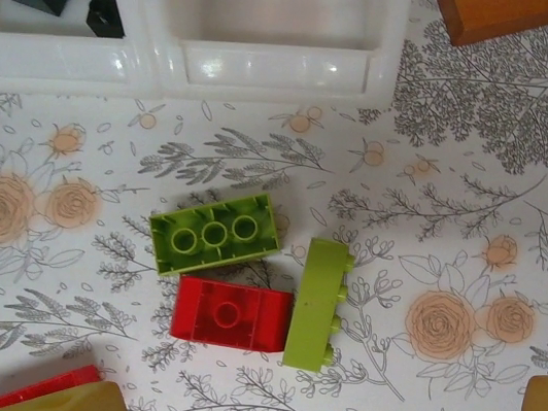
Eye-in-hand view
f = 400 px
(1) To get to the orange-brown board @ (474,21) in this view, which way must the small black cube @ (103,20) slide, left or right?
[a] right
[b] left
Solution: [a] right
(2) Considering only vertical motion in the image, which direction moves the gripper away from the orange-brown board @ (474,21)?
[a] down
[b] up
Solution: [a] down
